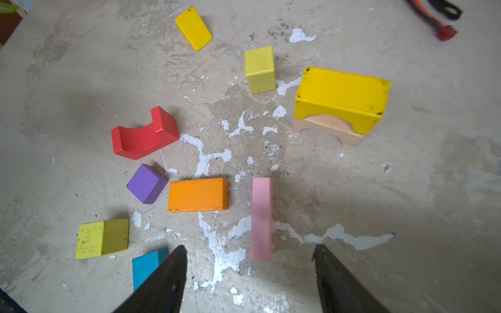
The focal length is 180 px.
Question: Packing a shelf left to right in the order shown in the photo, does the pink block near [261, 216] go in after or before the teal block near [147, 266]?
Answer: after

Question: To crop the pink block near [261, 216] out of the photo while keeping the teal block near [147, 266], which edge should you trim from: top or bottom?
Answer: top

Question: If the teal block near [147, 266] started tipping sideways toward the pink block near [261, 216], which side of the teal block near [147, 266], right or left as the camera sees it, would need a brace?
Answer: right

